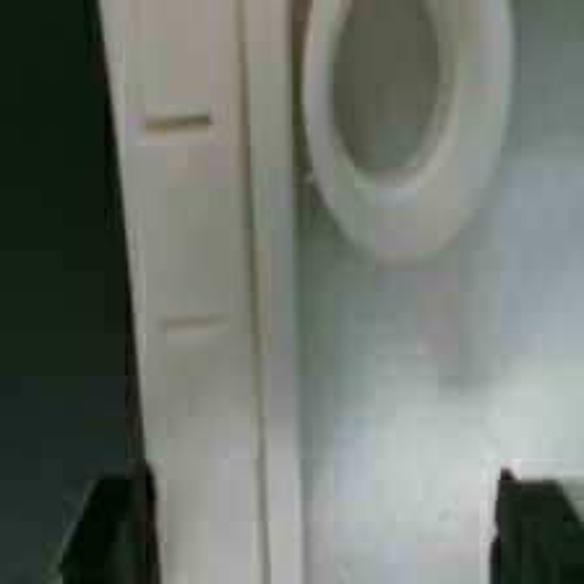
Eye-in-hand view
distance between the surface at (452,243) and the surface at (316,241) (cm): 3.2
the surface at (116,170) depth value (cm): 9.8
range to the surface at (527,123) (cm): 9.2
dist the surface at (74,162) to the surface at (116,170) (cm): 1.0
